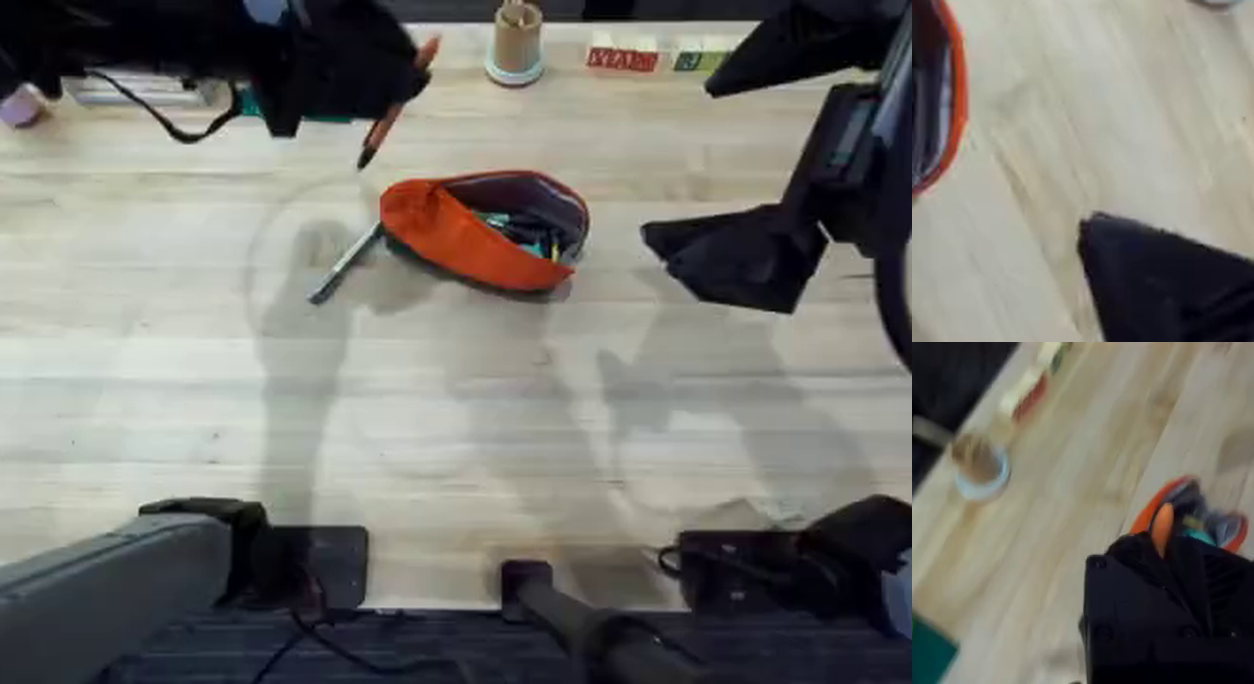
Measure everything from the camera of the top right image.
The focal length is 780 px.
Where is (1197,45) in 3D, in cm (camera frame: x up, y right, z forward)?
(9.0, 7.9, 59.4)

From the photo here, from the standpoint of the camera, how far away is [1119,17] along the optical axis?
0.56m

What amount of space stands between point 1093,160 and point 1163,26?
11.7 centimetres

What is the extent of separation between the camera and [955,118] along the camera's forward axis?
0.40 m

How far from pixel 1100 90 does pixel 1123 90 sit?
0.71 inches

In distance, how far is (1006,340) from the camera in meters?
0.48

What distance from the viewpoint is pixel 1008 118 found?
0.51 metres

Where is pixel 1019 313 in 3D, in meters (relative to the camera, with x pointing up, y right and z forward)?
(-0.089, -0.040, 0.490)

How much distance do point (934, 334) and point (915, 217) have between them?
0.07m

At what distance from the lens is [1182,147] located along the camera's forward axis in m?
0.57

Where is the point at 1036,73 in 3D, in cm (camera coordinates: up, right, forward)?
(6.5, -3.2, 52.4)

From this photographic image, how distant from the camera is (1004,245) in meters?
0.49

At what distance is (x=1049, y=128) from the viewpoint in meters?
0.52

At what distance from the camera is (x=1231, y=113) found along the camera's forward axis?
1.965ft

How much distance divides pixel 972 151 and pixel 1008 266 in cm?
7.6

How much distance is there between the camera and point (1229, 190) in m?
0.59

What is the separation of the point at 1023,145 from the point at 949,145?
0.12 meters
